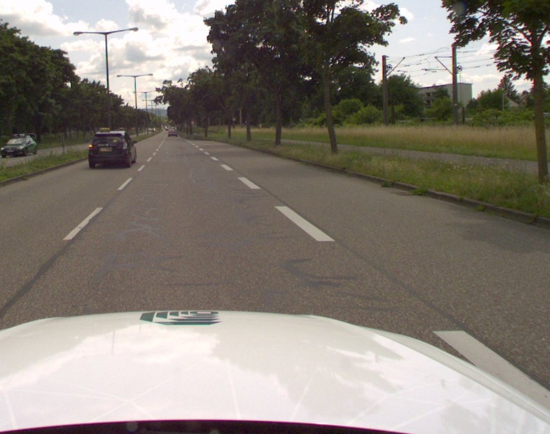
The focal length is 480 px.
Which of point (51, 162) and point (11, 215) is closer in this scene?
point (11, 215)

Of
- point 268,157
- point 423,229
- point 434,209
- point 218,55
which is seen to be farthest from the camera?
point 218,55

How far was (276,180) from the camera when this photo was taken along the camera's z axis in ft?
48.5

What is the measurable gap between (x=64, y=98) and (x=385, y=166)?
5912 centimetres

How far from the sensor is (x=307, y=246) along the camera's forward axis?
6.68 meters

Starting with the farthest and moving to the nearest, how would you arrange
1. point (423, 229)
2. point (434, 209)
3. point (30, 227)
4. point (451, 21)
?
point (451, 21) → point (434, 209) → point (423, 229) → point (30, 227)

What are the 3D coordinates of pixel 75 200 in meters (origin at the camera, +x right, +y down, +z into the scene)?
(-4.44, -0.29, 10.13)

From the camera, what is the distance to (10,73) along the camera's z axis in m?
39.2

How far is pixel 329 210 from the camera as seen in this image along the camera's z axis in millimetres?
9653

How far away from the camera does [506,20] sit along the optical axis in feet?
34.2

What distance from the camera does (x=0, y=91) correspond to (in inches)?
1472

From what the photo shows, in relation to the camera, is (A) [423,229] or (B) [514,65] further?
(B) [514,65]

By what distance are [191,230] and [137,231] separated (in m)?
0.84

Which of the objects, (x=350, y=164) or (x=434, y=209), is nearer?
(x=434, y=209)

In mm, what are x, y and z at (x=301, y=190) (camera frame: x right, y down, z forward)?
(577, -671, 12474)

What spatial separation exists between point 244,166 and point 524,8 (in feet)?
42.7

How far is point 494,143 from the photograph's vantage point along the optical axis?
941 inches

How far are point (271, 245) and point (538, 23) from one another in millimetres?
6062

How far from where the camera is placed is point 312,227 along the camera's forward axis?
7929 millimetres

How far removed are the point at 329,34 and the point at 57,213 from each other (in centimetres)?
1536

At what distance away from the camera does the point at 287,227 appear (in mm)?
7797

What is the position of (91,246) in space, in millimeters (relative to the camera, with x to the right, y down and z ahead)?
(-2503, 423, 6299)

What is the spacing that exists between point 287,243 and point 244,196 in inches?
188
